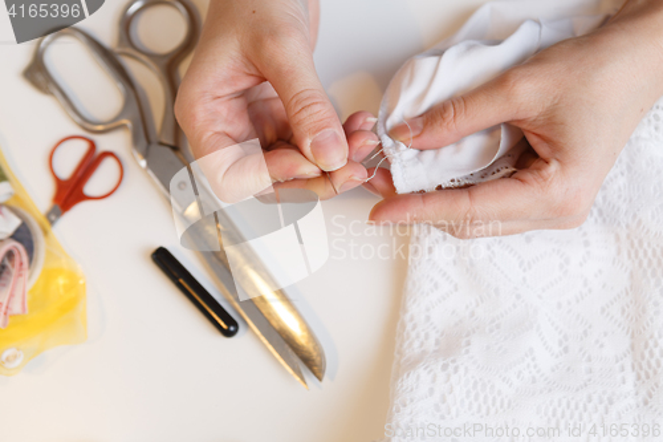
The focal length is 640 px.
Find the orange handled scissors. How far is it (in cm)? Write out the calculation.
Position in the image: (78, 179)
Endpoints: (48, 221), (102, 151)
Size in the image = √((102 − 48)² + (221 − 151)²) = 88 px
Actual size ≈ 6.0 cm
Depth = focal length × actual size / size in the image = 640 × 6.0 / 88 = 43.6 cm
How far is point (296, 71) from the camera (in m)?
0.356
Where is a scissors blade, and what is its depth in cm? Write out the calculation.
Position in the image: (252, 283)
Endpoints: (149, 150), (318, 378)
Size in the image = √((318 − 149)² + (378 − 150)²) = 284 px
Actual size ≈ 18.5 cm
Depth = focal length × actual size / size in the image = 640 × 18.5 / 284 = 41.7 cm
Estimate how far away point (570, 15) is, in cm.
43.2
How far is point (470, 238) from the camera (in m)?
0.405
